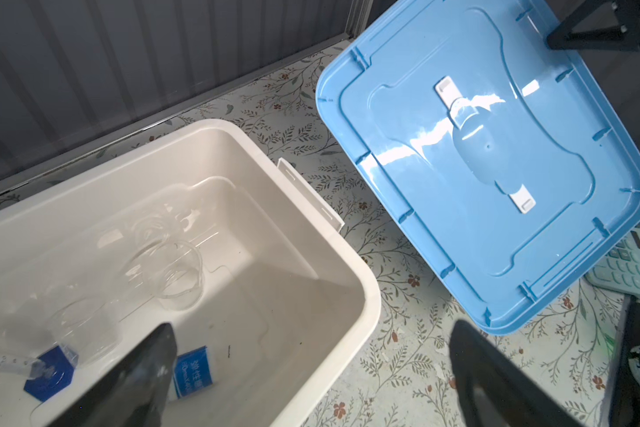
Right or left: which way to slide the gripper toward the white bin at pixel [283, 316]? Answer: left
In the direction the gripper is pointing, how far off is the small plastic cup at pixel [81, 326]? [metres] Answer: 0.158 metres
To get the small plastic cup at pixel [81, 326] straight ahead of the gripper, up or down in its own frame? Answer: down
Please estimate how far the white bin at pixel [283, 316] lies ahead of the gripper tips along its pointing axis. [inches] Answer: 7.4 inches
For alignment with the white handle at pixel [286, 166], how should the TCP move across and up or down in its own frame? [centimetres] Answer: left by 2.3 centimetres; down by 4.9 centimetres
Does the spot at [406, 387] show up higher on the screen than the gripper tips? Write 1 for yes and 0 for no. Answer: 0
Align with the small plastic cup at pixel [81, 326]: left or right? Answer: left
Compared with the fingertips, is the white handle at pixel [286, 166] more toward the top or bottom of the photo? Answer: top
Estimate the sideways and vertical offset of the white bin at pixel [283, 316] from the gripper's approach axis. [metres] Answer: left by 0.032 metres; down by 0.225 metres
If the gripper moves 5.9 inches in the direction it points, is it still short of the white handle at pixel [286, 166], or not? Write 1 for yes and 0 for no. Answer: 1
